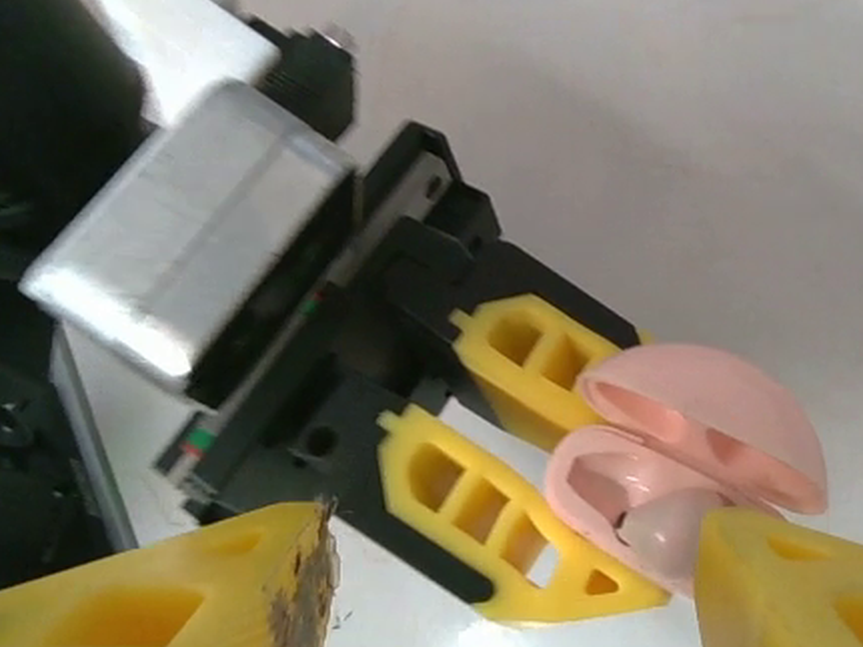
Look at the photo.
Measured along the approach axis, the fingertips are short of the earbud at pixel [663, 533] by 0.03 metres.
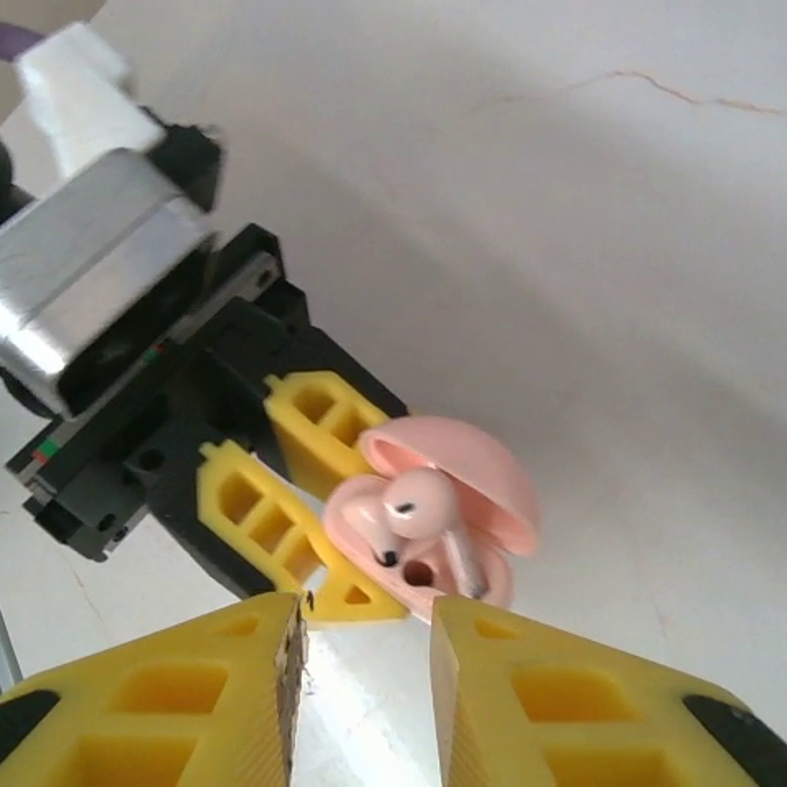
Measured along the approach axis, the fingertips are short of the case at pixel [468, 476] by 0.05 metres.
